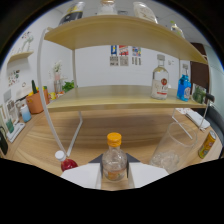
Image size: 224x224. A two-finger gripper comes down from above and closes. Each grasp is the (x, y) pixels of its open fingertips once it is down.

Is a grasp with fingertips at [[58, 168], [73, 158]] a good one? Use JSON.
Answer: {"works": true}

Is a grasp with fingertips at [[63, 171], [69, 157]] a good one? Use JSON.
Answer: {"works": true}

